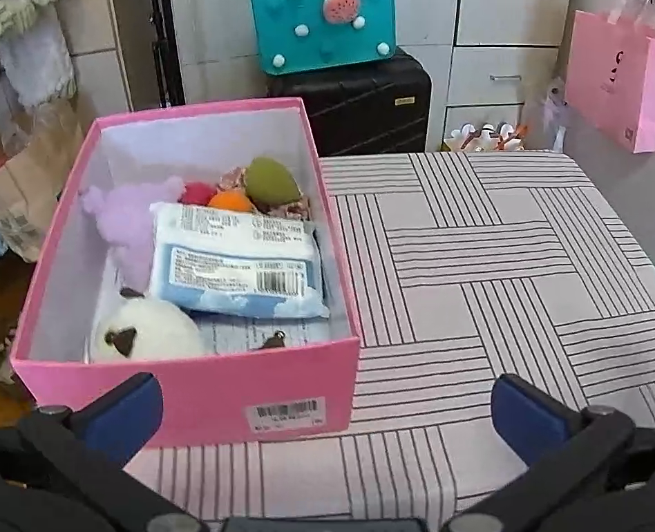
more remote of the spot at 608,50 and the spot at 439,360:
spot at 608,50
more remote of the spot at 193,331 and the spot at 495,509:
spot at 193,331
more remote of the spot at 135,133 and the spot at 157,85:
spot at 157,85
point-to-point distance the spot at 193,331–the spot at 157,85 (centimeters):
129.6
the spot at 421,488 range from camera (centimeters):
31.7
